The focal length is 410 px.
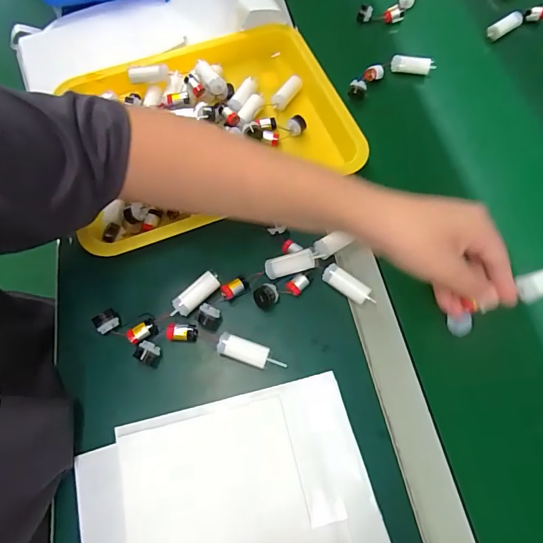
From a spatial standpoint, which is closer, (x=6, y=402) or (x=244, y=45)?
(x=6, y=402)

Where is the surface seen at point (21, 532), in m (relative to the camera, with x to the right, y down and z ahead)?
(-0.181, 0.188, 0.314)

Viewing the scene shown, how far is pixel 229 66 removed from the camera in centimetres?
54.3

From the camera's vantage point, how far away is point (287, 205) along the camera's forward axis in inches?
13.22

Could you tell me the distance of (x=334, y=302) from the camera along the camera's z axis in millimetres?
424

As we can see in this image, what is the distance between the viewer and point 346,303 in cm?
42.1

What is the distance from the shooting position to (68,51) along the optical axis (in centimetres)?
63.6

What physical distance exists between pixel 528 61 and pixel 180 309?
580mm

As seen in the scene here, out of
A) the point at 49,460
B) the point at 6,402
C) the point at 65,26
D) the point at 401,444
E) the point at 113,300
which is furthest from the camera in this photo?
the point at 65,26

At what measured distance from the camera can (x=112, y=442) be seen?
38.0 cm

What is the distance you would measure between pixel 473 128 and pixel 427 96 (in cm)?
7.8

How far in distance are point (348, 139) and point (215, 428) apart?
33.9 cm

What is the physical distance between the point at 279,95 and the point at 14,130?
12.74 inches

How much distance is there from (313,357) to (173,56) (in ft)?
1.397

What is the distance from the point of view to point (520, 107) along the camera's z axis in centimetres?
54.4

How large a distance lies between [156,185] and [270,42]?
315mm

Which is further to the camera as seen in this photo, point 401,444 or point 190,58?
point 190,58

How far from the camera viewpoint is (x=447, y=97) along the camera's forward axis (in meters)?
0.560

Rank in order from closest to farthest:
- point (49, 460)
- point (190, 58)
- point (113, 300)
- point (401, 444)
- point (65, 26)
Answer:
point (49, 460) < point (401, 444) < point (113, 300) < point (190, 58) < point (65, 26)

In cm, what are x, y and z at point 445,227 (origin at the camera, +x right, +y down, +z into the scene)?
(13.8, -3.5, 32.6)

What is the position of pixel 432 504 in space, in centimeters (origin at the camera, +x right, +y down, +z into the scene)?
(13.7, 19.7, 36.9)

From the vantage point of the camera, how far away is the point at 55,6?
0.597 metres

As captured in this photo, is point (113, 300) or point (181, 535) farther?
point (113, 300)
